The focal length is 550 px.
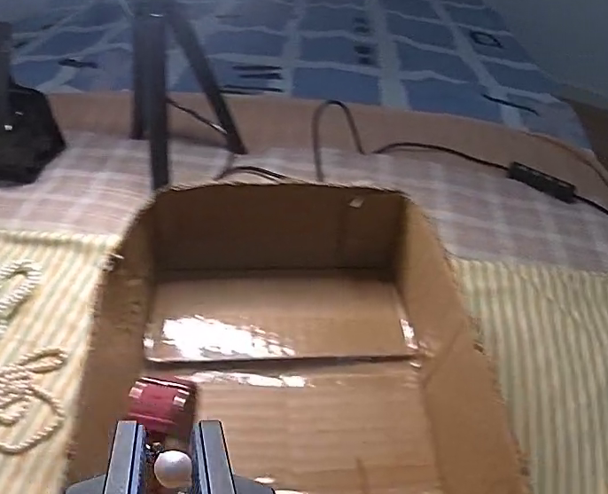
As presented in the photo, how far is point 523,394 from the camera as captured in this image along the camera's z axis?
0.969ft

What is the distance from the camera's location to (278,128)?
53.2 centimetres

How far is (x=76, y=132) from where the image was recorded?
51.6 centimetres

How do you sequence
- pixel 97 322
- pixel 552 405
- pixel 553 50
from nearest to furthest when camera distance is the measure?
1. pixel 97 322
2. pixel 552 405
3. pixel 553 50

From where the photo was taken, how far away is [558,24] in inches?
58.35

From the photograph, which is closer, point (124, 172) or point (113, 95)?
point (124, 172)

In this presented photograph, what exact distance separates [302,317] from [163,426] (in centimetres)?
13.8

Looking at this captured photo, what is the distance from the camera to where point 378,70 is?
2.383 ft

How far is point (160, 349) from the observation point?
29.6 cm

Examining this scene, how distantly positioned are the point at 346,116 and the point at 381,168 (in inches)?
4.07

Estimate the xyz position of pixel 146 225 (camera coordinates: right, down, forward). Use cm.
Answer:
(-9.2, -1.3, 31.1)

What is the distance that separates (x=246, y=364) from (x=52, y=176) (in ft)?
0.918

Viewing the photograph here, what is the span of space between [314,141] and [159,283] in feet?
0.787

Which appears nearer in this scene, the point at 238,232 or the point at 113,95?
the point at 238,232

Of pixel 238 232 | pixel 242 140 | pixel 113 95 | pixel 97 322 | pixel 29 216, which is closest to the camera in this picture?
pixel 97 322

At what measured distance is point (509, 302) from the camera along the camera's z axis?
353mm

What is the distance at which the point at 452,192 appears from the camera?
0.461 meters

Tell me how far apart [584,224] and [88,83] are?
583 mm

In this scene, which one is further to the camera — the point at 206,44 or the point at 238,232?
the point at 206,44

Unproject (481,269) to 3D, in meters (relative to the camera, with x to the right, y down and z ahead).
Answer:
(0.129, 0.014, 0.380)

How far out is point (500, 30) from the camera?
99.8cm

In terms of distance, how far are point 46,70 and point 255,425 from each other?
640mm

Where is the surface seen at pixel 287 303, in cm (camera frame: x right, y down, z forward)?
(-1.0, 3.4, 33.2)
